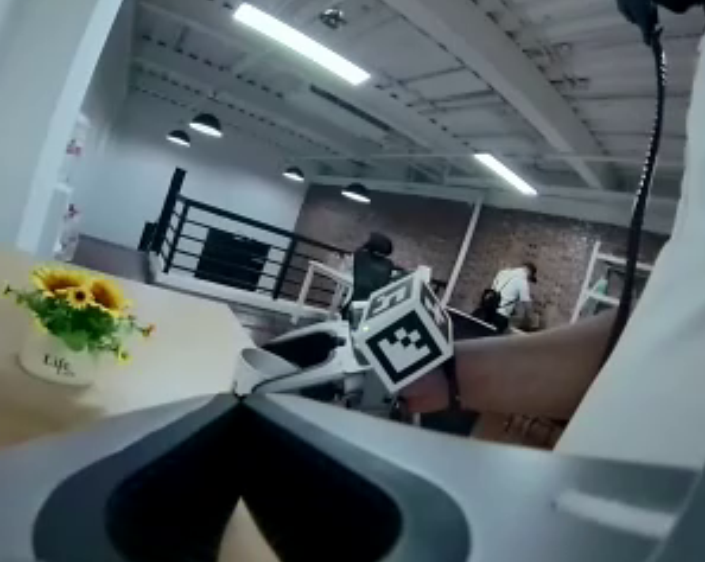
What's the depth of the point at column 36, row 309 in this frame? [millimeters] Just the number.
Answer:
389
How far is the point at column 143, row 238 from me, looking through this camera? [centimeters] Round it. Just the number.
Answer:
392
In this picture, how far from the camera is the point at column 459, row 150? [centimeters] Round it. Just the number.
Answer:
469
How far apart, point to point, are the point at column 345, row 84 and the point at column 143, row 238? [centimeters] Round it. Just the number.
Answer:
314
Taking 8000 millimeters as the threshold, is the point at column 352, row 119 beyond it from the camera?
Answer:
nope
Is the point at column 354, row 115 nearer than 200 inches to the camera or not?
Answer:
yep
